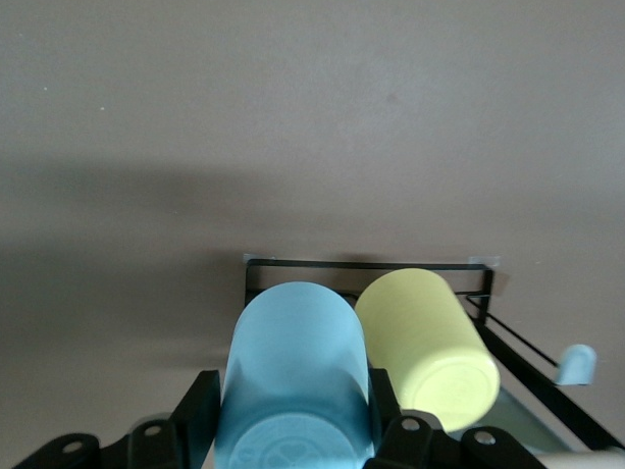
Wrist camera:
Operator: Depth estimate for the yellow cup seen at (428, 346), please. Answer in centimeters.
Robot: 22.0 cm
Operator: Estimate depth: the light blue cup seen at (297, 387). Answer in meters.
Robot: 0.136 m
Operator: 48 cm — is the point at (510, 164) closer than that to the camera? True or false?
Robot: true
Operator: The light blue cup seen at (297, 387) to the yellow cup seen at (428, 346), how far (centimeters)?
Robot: 11.0 cm
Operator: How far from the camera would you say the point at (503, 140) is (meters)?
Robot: 0.354 m
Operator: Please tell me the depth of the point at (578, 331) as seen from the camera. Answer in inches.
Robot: 16.5 in
